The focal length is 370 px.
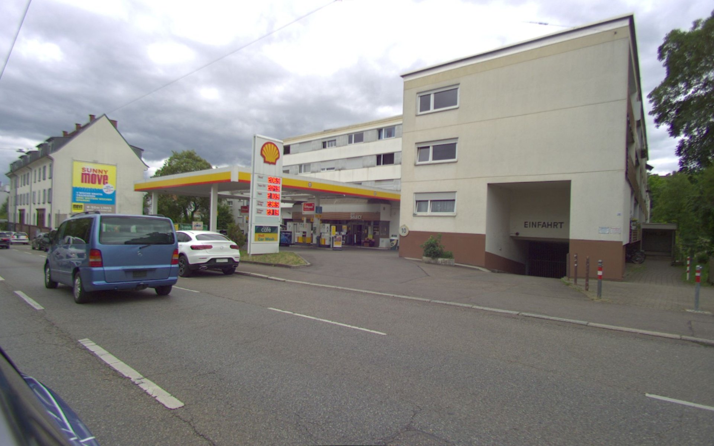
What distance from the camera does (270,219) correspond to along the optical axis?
19.1 m

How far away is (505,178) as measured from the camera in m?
17.2

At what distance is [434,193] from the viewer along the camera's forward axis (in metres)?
19.6

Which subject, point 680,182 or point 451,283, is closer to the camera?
point 451,283

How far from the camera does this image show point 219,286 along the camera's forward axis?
11287 mm

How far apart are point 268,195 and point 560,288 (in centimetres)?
1368

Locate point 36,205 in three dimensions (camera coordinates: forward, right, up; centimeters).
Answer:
(5325, -4527, 224)

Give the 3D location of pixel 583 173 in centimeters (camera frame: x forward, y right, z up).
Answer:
(1526, 953, 193)

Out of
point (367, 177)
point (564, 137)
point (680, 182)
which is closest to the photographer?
point (564, 137)

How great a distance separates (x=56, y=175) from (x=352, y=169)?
3741cm

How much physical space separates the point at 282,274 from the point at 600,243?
12644 mm

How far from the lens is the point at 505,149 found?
17231 mm

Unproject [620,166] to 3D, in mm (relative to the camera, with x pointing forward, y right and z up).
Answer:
(14469, 10481, 2101)

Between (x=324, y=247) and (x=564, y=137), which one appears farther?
(x=324, y=247)

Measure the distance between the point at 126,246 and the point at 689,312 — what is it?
10840 millimetres

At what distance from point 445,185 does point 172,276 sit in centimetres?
1464

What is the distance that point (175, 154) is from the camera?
188 feet

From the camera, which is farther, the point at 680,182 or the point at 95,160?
the point at 680,182

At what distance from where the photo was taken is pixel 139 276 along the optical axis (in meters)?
7.05

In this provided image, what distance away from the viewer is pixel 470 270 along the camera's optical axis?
16.3 metres

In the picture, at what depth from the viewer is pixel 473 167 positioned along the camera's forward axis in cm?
1816

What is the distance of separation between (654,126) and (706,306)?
23977 millimetres

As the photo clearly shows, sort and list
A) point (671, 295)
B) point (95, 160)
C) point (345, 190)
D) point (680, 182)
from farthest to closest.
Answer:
point (680, 182) → point (95, 160) → point (345, 190) → point (671, 295)
